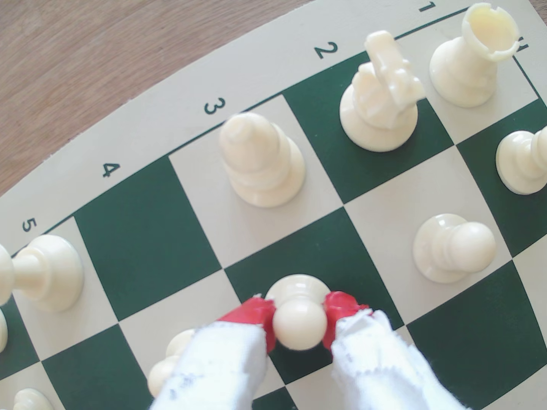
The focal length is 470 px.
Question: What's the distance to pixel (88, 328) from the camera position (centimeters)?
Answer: Roughly 13.3cm.

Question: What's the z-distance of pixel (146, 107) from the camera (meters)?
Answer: Its depth is about 0.139m.

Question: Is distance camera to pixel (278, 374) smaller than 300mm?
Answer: Yes.

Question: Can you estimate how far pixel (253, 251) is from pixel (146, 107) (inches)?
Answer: About 2.2in, straight-line.

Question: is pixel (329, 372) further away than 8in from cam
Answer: No.

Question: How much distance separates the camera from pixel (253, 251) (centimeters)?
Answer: Somewhere near 13.0cm.

